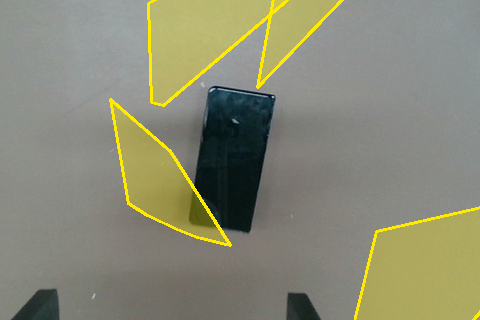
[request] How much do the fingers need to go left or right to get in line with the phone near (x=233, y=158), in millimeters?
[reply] Right by 48 mm
